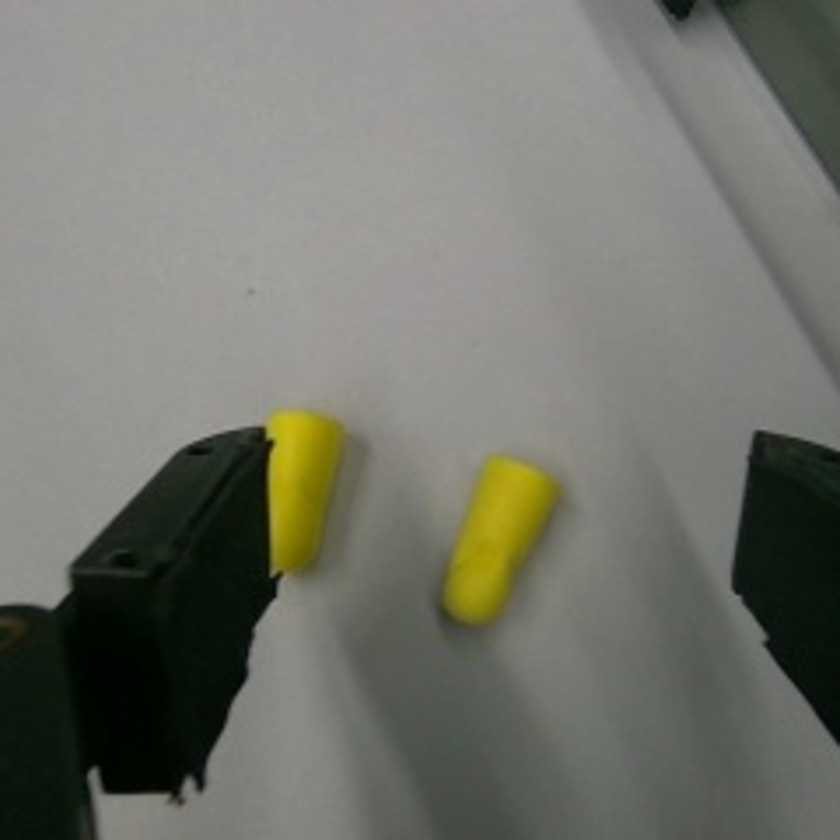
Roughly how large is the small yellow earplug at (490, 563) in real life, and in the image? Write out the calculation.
Real size ≈ 2.5 cm
Opposite edges: (469, 624), (527, 463)
Size in pixels = √((527 − 469)² + (624 − 463)²) = 171 px
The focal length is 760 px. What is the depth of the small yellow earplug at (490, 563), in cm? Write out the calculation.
Depth = focal length × real size / size in pixels = 760 × 2.5 / 171 = 11.1 cm
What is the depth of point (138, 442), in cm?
13.3
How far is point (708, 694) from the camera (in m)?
0.112
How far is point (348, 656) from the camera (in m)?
0.119
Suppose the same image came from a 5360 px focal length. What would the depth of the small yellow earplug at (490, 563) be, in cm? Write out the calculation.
Depth = focal length × real size / size in pixels = 5360 × 2.5 / 171 = 78.4 cm
